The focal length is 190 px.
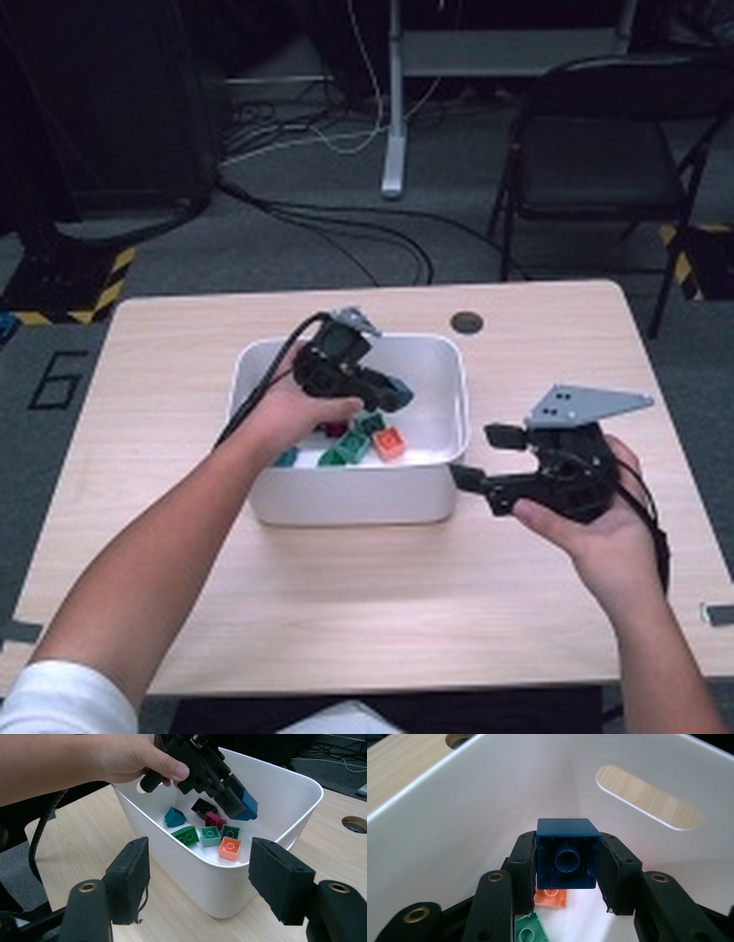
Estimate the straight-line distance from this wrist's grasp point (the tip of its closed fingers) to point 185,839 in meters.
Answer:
0.23

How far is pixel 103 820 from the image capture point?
453 mm

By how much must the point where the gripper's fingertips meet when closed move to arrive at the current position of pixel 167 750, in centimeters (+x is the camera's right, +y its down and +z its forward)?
(-2.6, -10.2, 9.3)

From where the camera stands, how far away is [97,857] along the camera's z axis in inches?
14.72

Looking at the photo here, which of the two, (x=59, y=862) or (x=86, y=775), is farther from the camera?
(x=59, y=862)

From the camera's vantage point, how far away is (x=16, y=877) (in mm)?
1144

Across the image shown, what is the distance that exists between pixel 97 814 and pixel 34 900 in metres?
0.91

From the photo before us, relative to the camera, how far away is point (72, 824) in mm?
455

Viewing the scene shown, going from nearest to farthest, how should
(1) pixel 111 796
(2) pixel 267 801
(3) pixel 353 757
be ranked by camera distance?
(2) pixel 267 801
(1) pixel 111 796
(3) pixel 353 757

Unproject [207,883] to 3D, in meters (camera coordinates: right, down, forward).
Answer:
(0.025, 0.047, 0.193)

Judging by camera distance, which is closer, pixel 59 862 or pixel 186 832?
pixel 186 832

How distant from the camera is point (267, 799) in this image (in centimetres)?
28.9

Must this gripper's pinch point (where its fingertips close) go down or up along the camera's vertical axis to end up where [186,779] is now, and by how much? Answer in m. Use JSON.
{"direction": "up", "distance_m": 0.074}

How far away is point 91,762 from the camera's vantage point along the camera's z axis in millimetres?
235

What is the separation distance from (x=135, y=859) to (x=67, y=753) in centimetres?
22.1

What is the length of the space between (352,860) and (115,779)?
1.305 ft

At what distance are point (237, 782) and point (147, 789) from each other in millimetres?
130

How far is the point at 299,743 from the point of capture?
1.65 metres

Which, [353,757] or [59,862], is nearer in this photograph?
[59,862]

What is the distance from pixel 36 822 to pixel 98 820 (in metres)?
0.17

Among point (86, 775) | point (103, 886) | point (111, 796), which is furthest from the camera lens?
point (111, 796)

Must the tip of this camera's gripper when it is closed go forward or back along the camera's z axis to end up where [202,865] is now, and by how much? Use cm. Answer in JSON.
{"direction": "forward", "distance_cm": 6.0}

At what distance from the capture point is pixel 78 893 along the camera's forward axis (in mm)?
64

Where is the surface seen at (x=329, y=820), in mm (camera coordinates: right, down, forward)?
(297, -36, 378)

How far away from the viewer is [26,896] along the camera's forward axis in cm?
104.8

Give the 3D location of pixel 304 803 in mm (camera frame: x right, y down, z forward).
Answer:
(156, -45, 239)

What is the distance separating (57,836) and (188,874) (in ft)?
1.21
